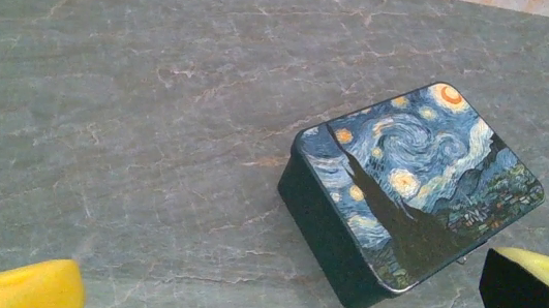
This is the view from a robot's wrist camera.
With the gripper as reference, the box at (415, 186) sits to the right.
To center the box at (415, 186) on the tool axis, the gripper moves 3.9 inches right and 4.0 inches down.
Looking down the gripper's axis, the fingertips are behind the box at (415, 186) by 7.0 inches.
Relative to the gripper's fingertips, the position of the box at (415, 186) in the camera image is higher.
